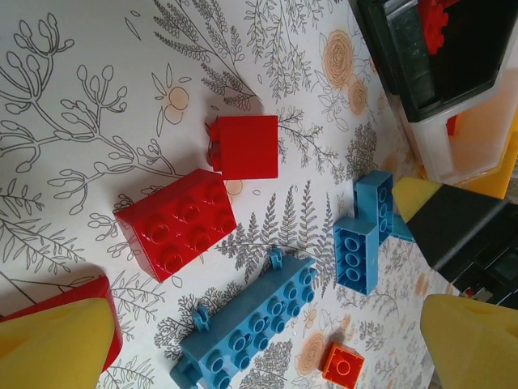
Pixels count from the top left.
If the gripper slid straight sideways into the shorter blue brick at (357, 246), which side of the shorter blue brick at (357, 246), as the camera sees it, would not take the hit, left or right?
[1] left
[2] right
[2]
If the blue lego at (373, 190) is the target, which direction of camera turn would correct the aim, right or left?
[1] right
[2] left
[1]
Using screen coordinates where y increases downward, is the dy needed to move a cursor from the shorter blue brick at (357, 246) to the orange lego at (342, 369) negative or positive?
[1] negative
[2] positive
[2]
Suppose the image is rotated 180 degrees. Which of the orange lego at (342, 369) or the blue lego at (373, 190) would end up nearer the top edge?
[1] the orange lego
[2] the blue lego
[1]
